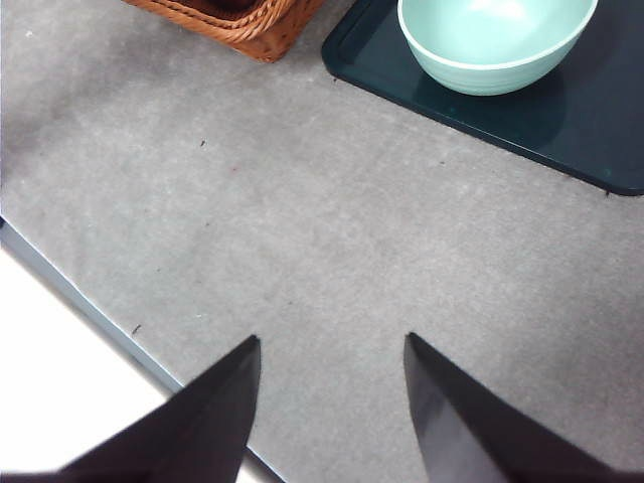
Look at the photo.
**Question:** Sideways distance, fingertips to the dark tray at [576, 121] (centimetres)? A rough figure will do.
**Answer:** right: 16

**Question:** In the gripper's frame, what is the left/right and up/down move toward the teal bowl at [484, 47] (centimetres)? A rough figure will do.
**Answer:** right: 11 and up: 8

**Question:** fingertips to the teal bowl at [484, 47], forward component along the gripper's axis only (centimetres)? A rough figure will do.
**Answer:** 26

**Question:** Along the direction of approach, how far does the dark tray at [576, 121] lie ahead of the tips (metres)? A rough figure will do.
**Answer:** 0.21

